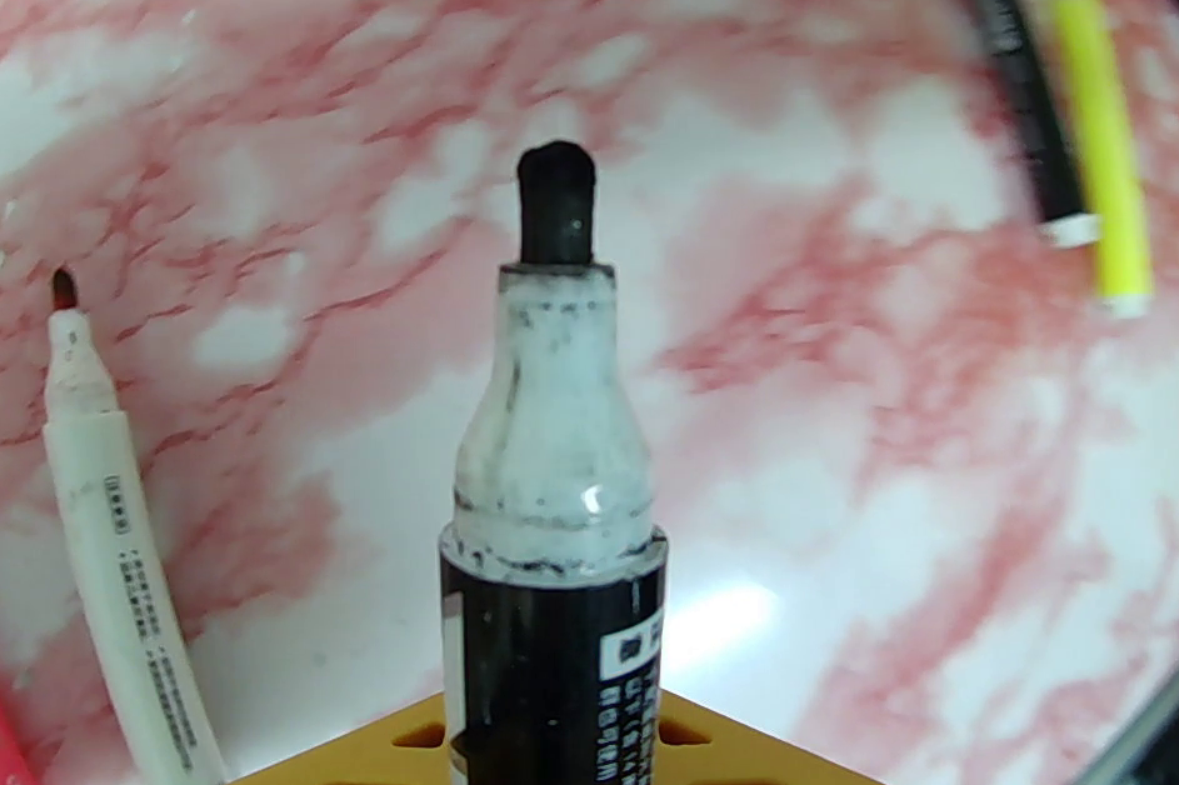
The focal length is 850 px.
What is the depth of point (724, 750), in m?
0.074
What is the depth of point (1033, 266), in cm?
20.0
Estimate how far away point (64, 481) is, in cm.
11.7
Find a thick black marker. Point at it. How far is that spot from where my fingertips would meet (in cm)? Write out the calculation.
Where the fingertips would meet: at (501, 691), depth ≈ 9.2 cm
Thick black marker: at (555, 554), depth ≈ 4.8 cm
Ahead = object depth - fingertip depth = 4.8 - 9.2 = -4.4 cm
Right of the fingertips ≈ 0.6 cm
Down from the fingertips ≈ -3.1 cm
Total distance = √(ahead² + right² + down²) = √((-4.4)² + 0.6² + (-3.1)²) = 5.4 cm
